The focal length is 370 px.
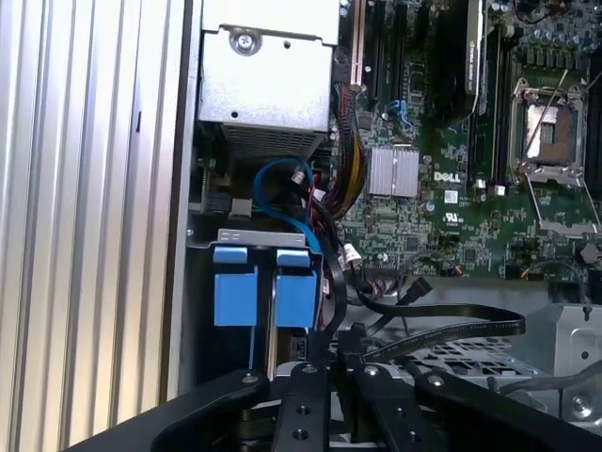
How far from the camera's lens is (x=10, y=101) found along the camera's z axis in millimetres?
316

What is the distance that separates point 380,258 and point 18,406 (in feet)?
1.105

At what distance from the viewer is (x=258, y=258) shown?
0.635 feet

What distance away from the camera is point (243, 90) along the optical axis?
176 mm

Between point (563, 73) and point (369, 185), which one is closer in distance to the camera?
point (369, 185)

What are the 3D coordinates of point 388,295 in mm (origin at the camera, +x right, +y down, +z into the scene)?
(78, 58, 332)

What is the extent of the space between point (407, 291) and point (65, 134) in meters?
0.326

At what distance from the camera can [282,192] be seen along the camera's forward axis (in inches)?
10.38

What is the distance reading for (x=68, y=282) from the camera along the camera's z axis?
1.054 ft

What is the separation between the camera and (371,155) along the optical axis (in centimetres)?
32.7

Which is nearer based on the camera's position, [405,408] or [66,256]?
[405,408]

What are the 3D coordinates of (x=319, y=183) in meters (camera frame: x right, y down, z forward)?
(0.015, -0.038, 0.306)

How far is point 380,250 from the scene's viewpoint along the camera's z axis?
0.334 m

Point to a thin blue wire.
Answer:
(259, 184)

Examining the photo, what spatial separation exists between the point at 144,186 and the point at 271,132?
0.192 metres

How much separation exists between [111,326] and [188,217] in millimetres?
213

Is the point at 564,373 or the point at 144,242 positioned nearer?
the point at 564,373

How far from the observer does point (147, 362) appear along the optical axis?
0.330 m
